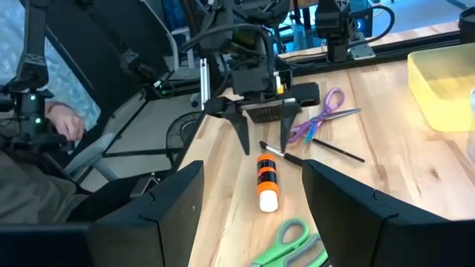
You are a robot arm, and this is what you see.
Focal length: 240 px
The gripper-frame move from the fingertips to the white cap is 36 millimeters to the right, 163 millimeters down and 211 millimeters forward.
Measured from the fingertips, the purple scissors are 407 millimeters away.
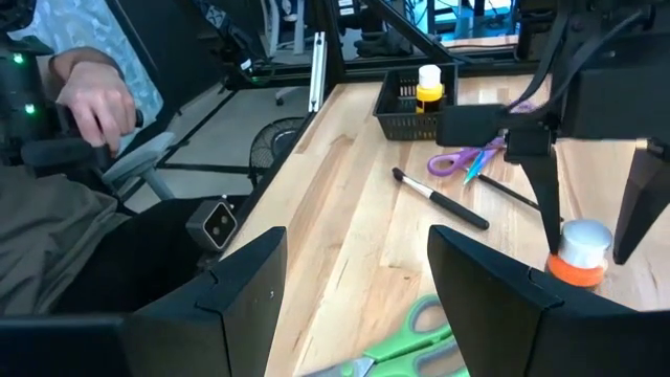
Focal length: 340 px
The gripper-frame move from the fingertips to the bottle at (429, 88) is 113 millimeters to the right, 19 millimeters up and 363 millimeters forward.
Measured from the fingertips, the basket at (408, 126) is 392 millimeters away.
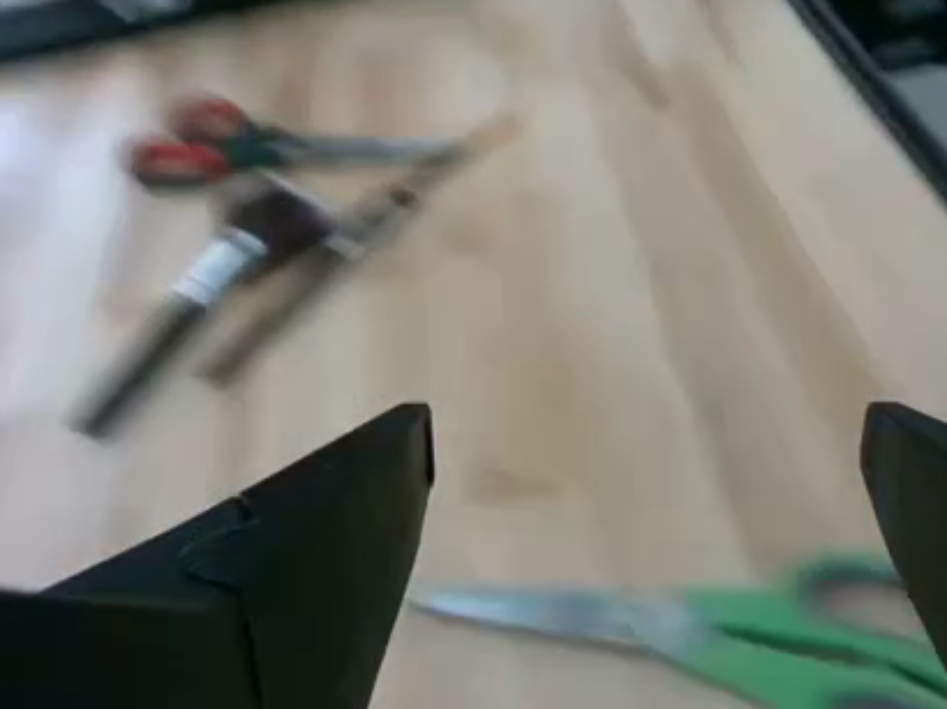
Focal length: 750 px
The gripper-frame move from the fingertips to the green scissors at (772, 647) is 49 millimeters to the right, 125 millimeters down and 84 millimeters forward.
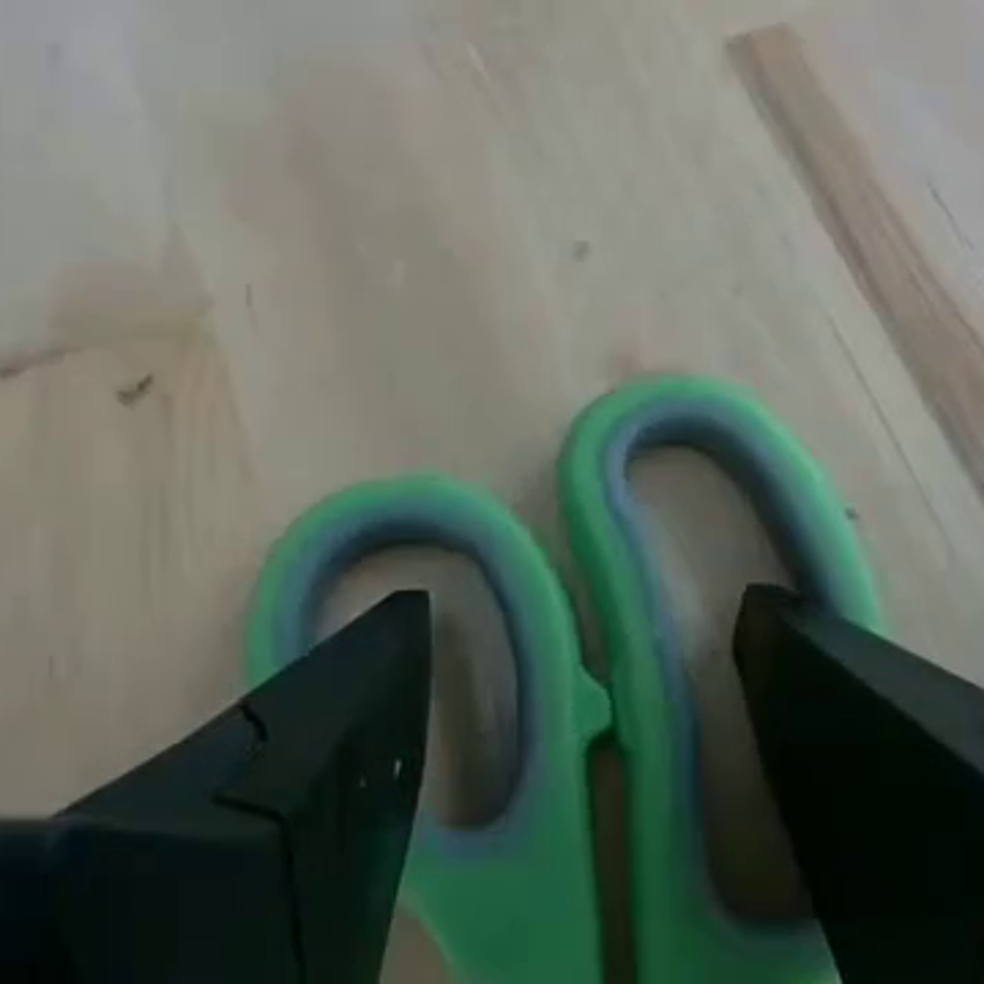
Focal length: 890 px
The gripper-frame move from the fingertips to the scissors is 13 millimeters to the left, 14 millimeters down and 26 millimeters back.
